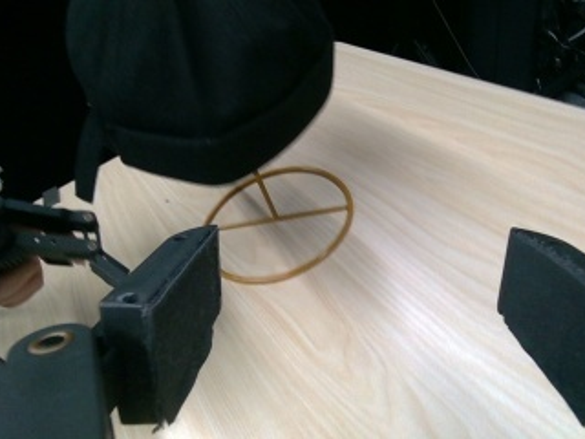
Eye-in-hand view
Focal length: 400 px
how far away is the spot at x=187, y=21 from the camera in this shot
Tell me briefly.
From the viewpoint of this photo, the spot at x=187, y=21 is 0.212 meters away.
Point to the beanie, then give the depth in metres.
x=200, y=83, 0.216 meters
